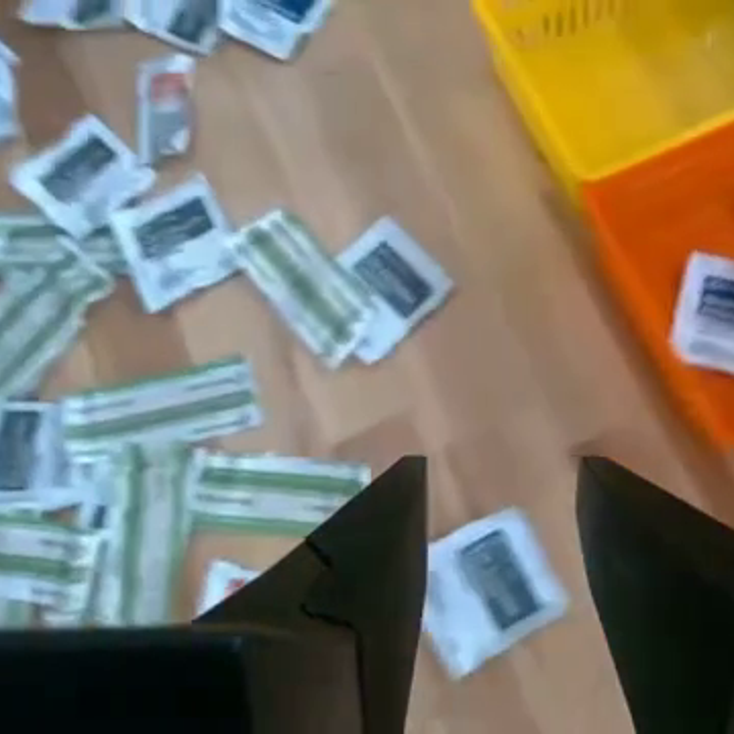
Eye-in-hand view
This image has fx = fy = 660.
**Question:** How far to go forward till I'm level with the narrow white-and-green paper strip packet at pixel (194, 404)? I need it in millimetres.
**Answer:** 177 millimetres

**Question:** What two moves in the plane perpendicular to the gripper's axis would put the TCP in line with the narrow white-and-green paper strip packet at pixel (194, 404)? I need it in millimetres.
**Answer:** left by 127 millimetres, down by 64 millimetres

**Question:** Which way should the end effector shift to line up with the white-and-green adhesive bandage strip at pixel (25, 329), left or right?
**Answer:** left

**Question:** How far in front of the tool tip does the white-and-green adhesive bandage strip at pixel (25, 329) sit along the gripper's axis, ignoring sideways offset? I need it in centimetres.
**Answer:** 19.8 centimetres

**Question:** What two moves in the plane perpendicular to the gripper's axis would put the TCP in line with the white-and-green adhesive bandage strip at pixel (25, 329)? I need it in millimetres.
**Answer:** left by 211 millimetres, down by 35 millimetres

